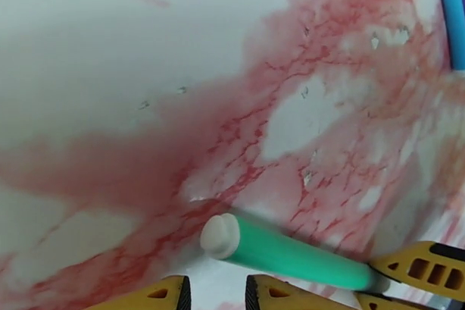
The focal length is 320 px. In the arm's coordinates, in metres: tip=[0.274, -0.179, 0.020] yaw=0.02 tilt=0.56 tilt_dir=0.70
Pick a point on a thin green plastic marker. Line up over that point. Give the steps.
Thin green plastic marker: at (232, 239)
Spot straight below the gripper: (204, 263)
Offset right in the picture ≈ 0.003 m
Offset up in the picture ≈ 0.014 m
Picture right, in the arm's axes = (cos(yaw), sin(yaw)) = (cos(0.02), sin(0.02)) = (1.000, 0.020)
Picture up, in the arm's axes = (-sin(yaw), cos(yaw)) = (-0.020, 1.000)
Move = offset right * picture right + offset up * picture up = 0.003 * (1.000, 0.020) + 0.014 * (-0.020, 1.000) = (0.003, 0.014) m
Target = tip + move = (0.274, -0.179) + (0.003, 0.014) = (0.277, -0.165) m
Length of the move = sqrt(0.003^2 + 0.014^2) = 0.014 m
Already lined up (within 0.02 m)? 0.014 < 0.02, so yes
